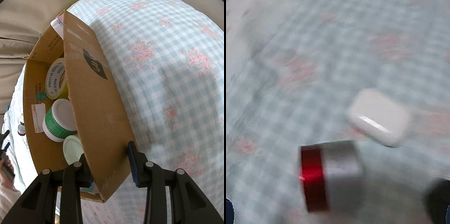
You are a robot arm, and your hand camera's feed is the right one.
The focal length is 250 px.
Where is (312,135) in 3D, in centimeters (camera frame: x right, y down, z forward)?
(-2.3, 2.1, 23.1)

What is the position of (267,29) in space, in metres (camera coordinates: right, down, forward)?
(-0.090, -0.108, 0.305)

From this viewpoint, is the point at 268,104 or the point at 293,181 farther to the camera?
the point at 268,104

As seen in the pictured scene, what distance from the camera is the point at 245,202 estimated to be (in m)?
0.20

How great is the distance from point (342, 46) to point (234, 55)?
129 millimetres

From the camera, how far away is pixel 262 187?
20.3 centimetres

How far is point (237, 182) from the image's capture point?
0.20 meters

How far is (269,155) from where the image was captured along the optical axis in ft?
0.72

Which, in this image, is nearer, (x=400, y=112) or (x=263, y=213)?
(x=263, y=213)

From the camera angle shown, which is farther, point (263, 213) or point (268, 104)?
point (268, 104)

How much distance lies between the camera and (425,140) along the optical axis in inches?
9.17

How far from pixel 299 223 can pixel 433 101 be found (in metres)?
0.18

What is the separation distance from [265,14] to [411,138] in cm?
25.0

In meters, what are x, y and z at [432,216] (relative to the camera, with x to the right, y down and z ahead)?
(0.079, 0.085, 0.185)

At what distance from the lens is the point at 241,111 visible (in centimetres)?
23.9

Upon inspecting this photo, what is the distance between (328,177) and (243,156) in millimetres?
94

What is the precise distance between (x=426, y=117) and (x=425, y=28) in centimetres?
14.1

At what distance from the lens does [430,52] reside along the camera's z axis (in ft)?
0.96

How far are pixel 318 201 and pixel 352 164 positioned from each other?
37 millimetres

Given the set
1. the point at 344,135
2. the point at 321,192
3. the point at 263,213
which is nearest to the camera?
the point at 321,192

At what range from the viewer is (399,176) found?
0.21 metres

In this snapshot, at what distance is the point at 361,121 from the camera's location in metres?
0.23

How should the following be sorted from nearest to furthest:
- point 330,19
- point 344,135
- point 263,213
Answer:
point 263,213, point 344,135, point 330,19
